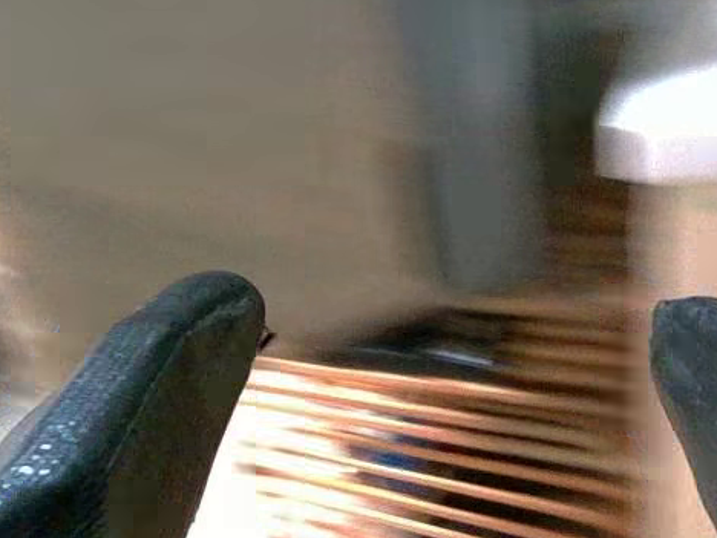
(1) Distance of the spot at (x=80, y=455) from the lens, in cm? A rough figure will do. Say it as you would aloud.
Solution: six centimetres
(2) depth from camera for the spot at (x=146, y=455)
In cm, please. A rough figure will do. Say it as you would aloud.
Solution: seven centimetres
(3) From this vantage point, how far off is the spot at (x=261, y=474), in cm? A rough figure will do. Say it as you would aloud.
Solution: ninety-seven centimetres
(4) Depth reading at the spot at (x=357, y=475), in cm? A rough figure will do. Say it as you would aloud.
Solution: eighty-eight centimetres
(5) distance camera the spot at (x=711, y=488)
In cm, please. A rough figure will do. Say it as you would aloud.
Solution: eight centimetres
